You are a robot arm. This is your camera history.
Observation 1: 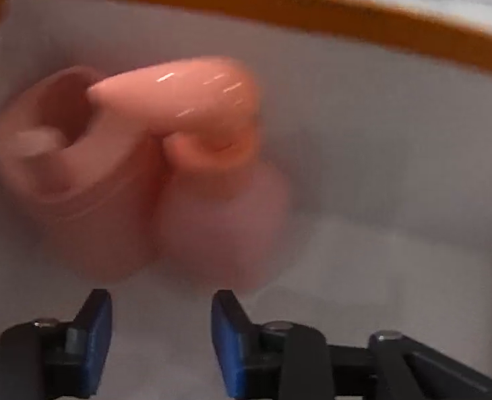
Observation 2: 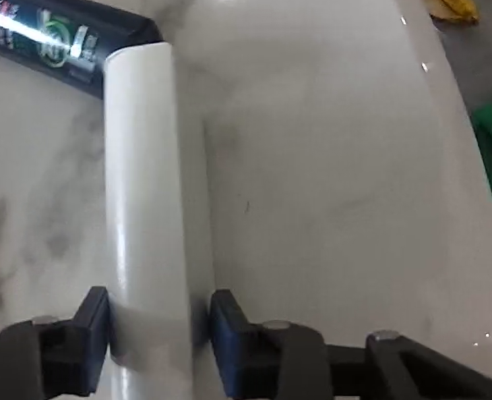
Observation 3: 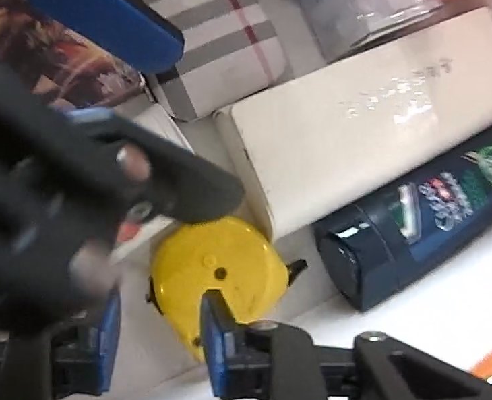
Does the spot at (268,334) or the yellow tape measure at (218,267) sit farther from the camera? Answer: the yellow tape measure at (218,267)
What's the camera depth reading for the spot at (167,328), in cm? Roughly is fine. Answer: 22 cm
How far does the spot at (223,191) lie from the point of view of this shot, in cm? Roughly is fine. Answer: 12 cm
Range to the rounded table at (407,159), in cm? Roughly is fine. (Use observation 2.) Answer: 19 cm
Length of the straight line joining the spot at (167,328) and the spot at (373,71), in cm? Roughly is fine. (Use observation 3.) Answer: 15 cm
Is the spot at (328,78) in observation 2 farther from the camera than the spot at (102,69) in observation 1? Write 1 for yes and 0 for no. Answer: 1
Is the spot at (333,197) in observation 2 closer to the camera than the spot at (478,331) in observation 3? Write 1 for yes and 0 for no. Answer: 0
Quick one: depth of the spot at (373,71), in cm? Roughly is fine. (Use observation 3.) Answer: 22 cm
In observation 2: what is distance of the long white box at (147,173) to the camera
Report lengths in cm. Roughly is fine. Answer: 13 cm
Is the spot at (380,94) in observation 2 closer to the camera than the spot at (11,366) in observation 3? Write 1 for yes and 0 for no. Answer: 0
